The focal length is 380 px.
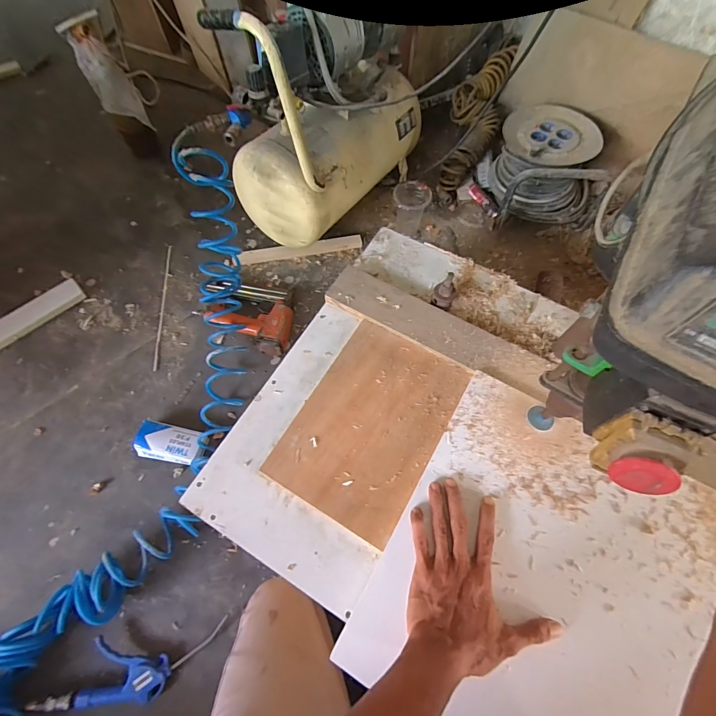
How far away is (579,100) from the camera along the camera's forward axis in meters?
0.924

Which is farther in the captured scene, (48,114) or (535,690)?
(48,114)

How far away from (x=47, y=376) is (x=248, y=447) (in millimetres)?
595

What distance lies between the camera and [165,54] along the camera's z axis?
46.84 inches

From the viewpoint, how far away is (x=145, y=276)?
907 millimetres

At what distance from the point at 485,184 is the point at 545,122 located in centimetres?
17.7

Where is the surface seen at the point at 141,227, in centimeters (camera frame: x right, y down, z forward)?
(-55.3, -33.4, 97.3)

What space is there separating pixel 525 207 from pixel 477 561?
0.823 metres

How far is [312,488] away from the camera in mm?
500

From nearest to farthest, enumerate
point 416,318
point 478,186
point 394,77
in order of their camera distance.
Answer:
point 416,318 → point 394,77 → point 478,186

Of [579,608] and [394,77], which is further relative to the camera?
[394,77]

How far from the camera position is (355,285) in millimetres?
624

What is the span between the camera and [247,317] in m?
0.830

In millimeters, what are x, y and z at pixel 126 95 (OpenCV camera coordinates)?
(-556, -631, 915)

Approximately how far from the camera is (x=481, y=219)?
99.9 centimetres

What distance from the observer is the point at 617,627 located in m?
0.415

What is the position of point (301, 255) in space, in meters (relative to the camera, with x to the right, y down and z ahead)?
(-0.140, -0.254, 0.944)

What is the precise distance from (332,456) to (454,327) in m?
0.269

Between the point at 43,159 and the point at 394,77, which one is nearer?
the point at 394,77

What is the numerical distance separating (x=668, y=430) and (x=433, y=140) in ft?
3.506

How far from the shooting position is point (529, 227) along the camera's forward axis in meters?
0.988

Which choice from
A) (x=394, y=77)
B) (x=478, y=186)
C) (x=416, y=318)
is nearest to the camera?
(x=416, y=318)

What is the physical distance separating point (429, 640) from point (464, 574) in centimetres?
7.7
